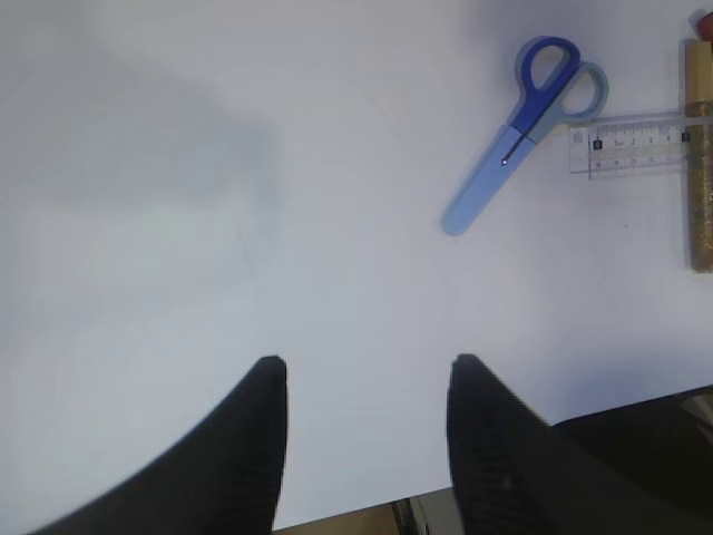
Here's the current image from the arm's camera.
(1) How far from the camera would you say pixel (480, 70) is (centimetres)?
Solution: 30.9 cm
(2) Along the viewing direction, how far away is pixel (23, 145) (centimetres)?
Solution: 30.4 cm
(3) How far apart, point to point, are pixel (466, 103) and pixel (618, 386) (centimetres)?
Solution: 19.6 cm
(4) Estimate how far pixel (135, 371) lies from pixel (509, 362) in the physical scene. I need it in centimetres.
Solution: 22.4 cm
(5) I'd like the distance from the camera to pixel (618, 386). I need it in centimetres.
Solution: 34.0 cm
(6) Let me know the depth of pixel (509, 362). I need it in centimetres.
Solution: 33.4 cm
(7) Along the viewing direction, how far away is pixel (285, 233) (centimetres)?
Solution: 31.7 cm
